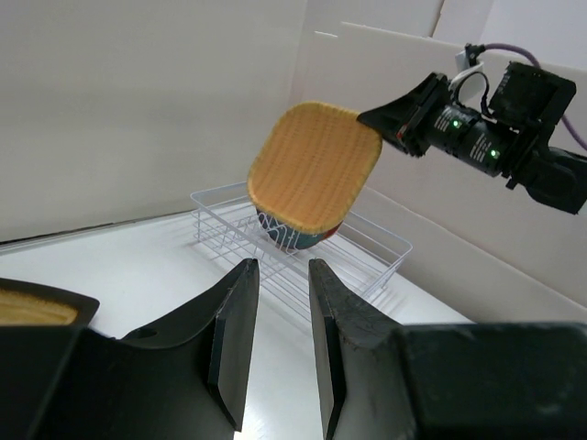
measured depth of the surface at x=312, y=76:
38.8 inches
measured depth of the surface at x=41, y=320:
19.8 inches
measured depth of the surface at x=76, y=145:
25.9 inches
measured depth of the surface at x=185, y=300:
24.8 inches
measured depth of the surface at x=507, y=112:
15.4 inches
